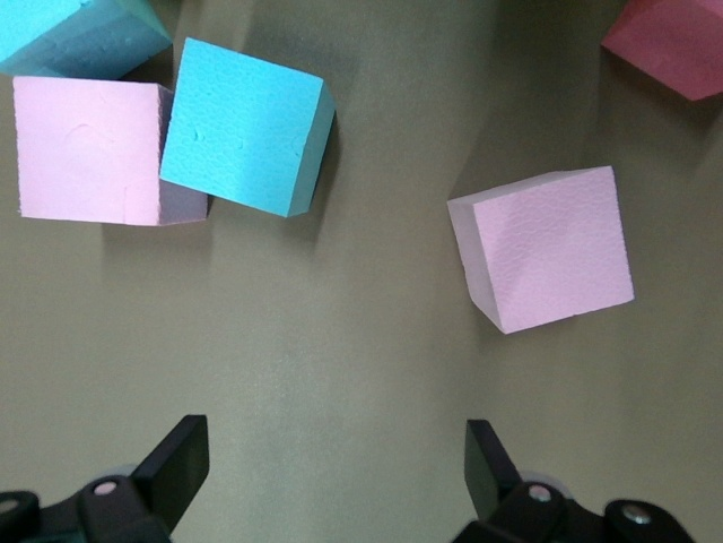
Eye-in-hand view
1. Before grasping the lone pale pink cube, what lateral and vertical alignment move is needed (millimetres)? Format: JSON Positive means left and down.
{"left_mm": -89, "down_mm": -72}
2. How far does the TCP still need to travel forward to reach the level of the lone pale pink cube (millimetres)? Format: JSON
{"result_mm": 29}
